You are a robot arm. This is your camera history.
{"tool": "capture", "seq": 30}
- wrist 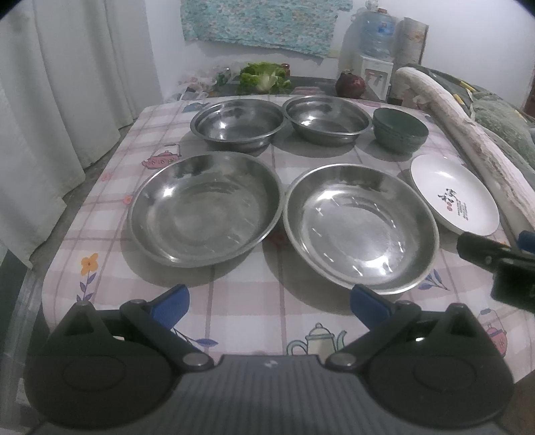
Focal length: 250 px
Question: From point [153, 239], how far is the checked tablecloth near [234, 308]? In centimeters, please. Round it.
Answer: About 13 centimetres

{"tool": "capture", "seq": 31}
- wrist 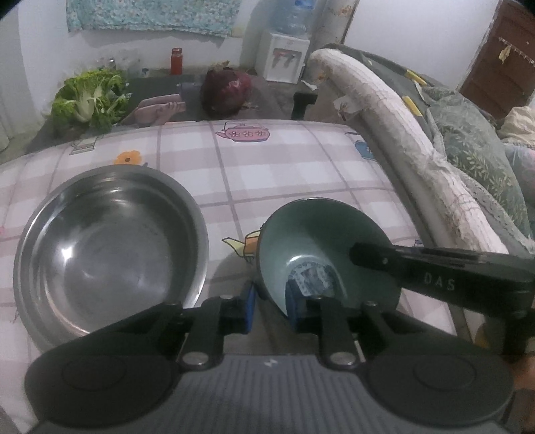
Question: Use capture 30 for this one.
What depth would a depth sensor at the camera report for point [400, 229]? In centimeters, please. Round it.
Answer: About 30 centimetres

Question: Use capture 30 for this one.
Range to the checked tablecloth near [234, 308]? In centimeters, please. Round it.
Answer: About 24 centimetres

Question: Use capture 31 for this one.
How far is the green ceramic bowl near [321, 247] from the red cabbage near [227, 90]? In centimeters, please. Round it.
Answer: About 33 centimetres

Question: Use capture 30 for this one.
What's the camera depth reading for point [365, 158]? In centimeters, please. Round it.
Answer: About 40 centimetres

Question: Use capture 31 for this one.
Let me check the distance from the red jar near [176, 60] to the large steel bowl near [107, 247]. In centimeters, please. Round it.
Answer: About 166 centimetres

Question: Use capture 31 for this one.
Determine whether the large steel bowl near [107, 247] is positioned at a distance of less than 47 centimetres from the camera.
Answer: Yes

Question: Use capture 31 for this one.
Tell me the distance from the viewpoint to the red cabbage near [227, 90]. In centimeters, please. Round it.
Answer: About 38 centimetres

